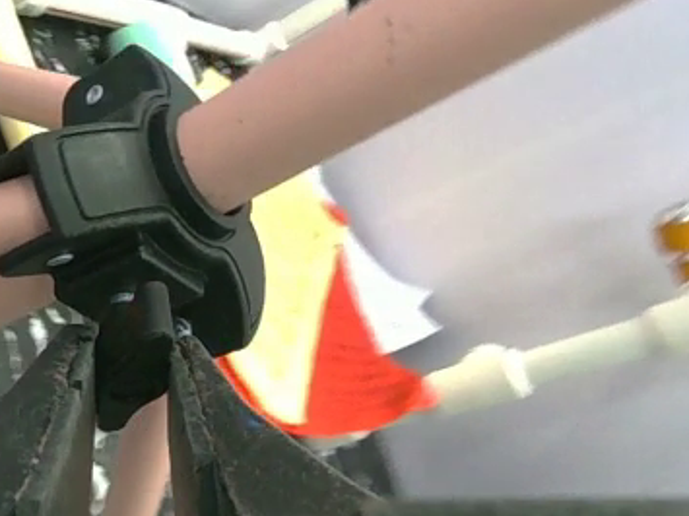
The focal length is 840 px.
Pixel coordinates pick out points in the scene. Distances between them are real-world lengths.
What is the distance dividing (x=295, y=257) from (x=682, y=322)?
0.955 feet

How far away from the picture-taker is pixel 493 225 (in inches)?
32.33

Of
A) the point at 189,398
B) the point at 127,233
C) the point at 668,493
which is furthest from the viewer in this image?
the point at 668,493

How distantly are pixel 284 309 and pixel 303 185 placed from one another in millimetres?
186

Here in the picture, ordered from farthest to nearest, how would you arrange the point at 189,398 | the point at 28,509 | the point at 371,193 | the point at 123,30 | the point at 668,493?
the point at 371,193 > the point at 668,493 > the point at 123,30 > the point at 189,398 > the point at 28,509

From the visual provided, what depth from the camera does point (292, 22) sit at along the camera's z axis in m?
0.852

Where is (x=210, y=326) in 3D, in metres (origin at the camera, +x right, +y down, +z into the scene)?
(-0.024, 0.012, 0.149)

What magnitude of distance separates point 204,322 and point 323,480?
68 mm

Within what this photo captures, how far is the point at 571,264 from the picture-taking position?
2.589 ft

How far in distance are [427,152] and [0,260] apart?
750mm

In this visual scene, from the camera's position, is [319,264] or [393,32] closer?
[393,32]

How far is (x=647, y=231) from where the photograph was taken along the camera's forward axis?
0.765m

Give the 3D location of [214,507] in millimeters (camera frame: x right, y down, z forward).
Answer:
(-12, 22, 75)

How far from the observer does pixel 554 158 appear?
0.804 metres

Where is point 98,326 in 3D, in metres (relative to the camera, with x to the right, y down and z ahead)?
(-0.040, 0.011, 0.134)

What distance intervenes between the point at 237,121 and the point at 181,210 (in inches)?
0.66

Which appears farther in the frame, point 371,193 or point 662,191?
point 371,193

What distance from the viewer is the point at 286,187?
30.40 inches

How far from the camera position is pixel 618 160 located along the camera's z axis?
780mm

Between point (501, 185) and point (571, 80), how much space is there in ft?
0.352

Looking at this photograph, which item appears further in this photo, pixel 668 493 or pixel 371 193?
pixel 371 193

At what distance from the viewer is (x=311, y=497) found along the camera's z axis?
7.8 cm

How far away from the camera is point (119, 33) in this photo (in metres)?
0.627
